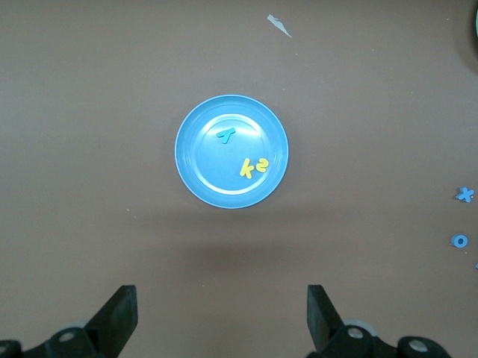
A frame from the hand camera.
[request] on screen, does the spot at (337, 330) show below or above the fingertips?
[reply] below
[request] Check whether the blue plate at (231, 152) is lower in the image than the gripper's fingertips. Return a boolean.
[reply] false
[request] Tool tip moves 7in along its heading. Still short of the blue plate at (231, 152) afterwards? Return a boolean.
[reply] true
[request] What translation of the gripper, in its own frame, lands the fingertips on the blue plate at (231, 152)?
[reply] 0.3in to the left, 3.3in up and 14.4in forward
